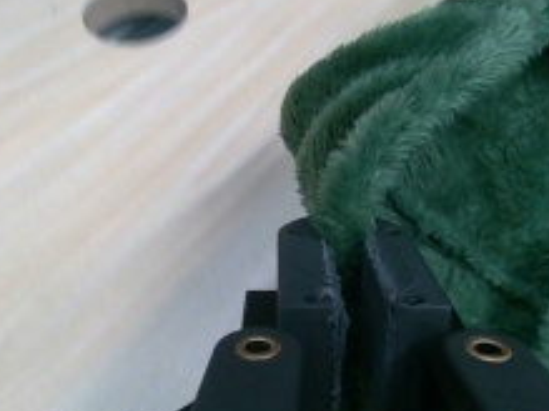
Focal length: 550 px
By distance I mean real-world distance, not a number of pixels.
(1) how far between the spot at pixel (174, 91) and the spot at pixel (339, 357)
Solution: It's about 17.8 cm.
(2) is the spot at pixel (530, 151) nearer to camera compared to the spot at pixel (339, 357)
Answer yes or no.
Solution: No
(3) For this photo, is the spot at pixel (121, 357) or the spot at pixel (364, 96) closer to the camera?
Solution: the spot at pixel (364, 96)
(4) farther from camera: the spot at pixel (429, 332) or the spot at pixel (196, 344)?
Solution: The spot at pixel (196, 344) is the more distant one.
